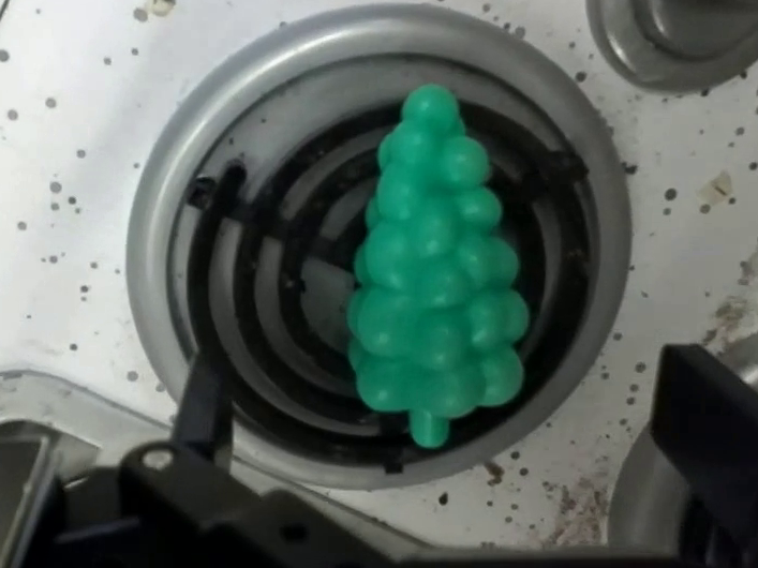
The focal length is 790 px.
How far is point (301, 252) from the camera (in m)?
0.206
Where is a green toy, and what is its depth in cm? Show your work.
Location: (436, 307)
Edges: (438, 86), (438, 446)
Size in the image = 446 - 86 = 360 px
True size ~ 8.8 cm
Distance = focal length * true size / size in the image = 790 * 8.8 / 360 = 19.3 cm
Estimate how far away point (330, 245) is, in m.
0.206
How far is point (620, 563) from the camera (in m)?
0.097
